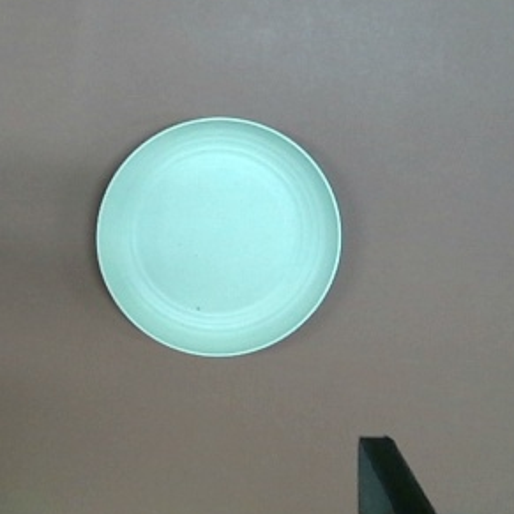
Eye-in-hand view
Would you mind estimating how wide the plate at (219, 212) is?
around 0.224 meters
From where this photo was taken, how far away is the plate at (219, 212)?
around 0.644 meters
